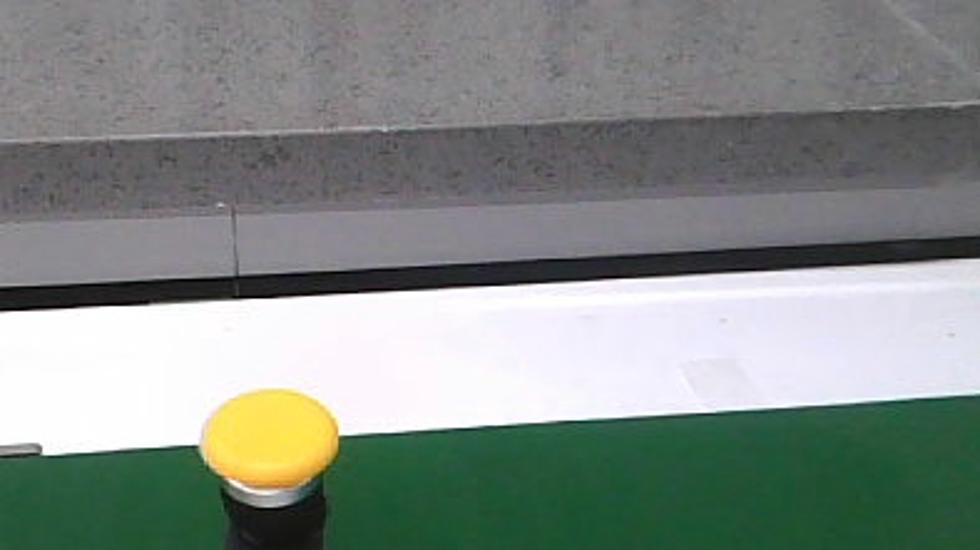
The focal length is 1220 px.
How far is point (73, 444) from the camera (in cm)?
54.7
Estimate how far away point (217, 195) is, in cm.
59.8
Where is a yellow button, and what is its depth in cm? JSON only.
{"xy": [272, 436], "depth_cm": 34.8}
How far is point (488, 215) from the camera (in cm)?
62.4
